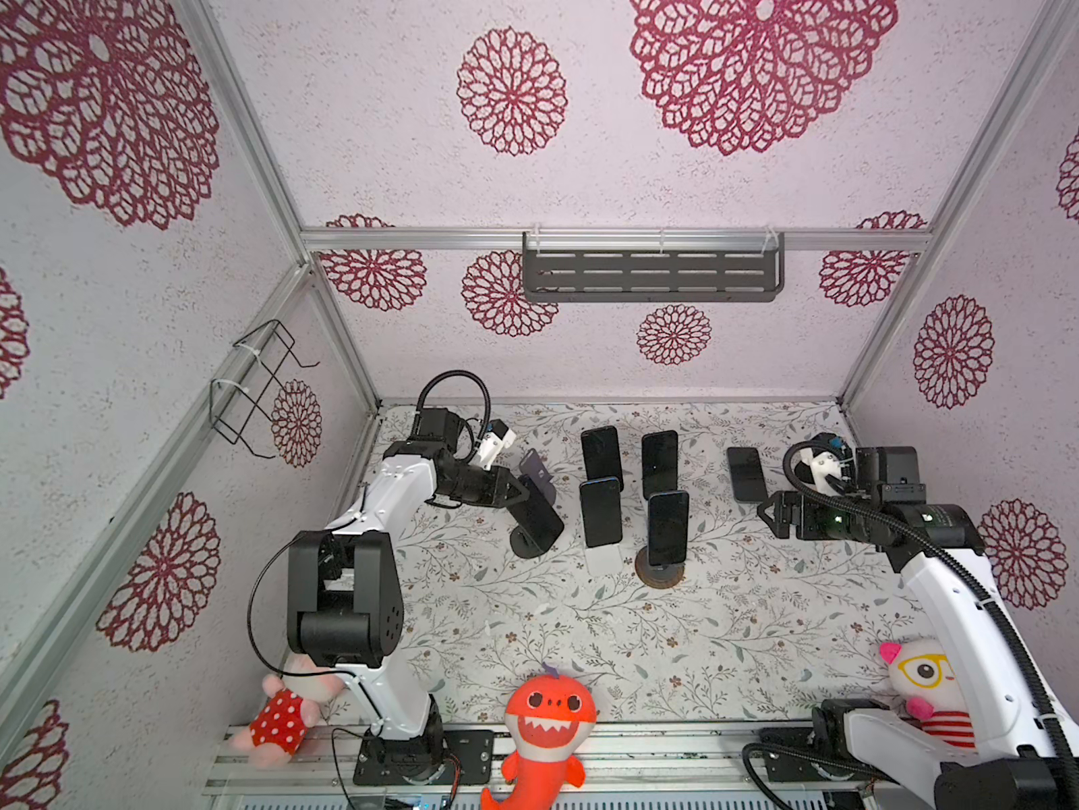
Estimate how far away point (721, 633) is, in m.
0.879
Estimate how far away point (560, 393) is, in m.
1.275
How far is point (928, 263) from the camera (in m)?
0.972
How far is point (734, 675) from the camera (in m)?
0.834
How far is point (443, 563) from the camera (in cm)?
96.4
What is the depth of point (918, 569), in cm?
50.1
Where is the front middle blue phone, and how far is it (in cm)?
(601, 499), 88.0 cm
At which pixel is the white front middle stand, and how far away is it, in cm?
(605, 561), 95.8 cm
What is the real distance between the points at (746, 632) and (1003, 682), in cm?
48.6
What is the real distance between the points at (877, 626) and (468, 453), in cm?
77.2
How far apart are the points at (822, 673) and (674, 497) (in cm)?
38.3
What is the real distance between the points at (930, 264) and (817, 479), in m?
0.601
